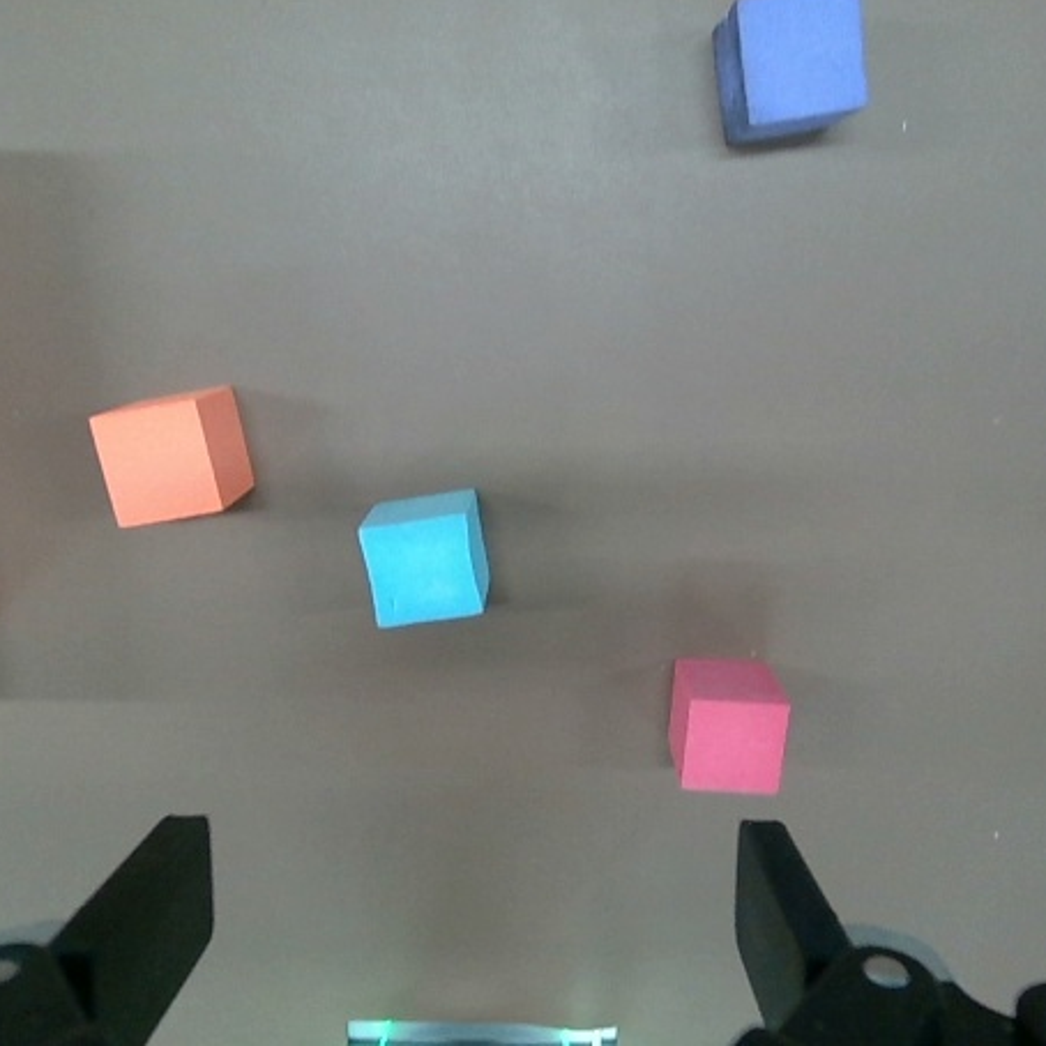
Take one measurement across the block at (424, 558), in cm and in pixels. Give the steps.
Real size ≈ 7.0 cm
Opposite edges: (415, 499), (434, 620)
Apparent size = √((434 − 415)² + (620 − 499)²) = 122 px
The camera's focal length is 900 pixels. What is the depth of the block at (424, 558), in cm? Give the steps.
Distance = focal length × real size / apparent size = 900 × 7.0 / 122 = 51.6 cm
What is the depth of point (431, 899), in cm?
61.9
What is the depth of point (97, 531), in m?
0.55
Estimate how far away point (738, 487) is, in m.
0.54
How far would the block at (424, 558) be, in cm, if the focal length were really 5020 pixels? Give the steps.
Distance = focal length × real size / apparent size = 5020 × 7.0 / 122 = 288.0 cm
